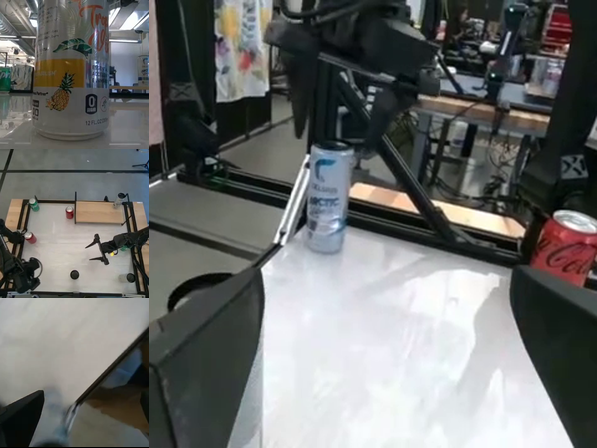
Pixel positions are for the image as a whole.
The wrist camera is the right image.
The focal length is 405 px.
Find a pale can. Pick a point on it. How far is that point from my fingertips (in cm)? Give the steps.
Where the fingertips would meet: pixel (388, 290), depth ≈ 10.9 cm
Pale can: pixel (328, 199), depth ≈ 54.6 cm
Ahead = object depth - fingertip depth = 54.6 - 10.9 = 43.7 cm
Right of the fingertips ≈ -3.7 cm
Down from the fingertips ≈ -4.8 cm
Total distance = √(ahead² + right² + down²) = √(43.7² + (-3.7)² + (-4.8)²) = 44.1 cm
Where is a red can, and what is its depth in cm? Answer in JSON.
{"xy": [563, 245], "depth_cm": 47.0}
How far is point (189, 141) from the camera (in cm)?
70.7
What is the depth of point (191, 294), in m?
0.246
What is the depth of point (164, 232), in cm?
209.9
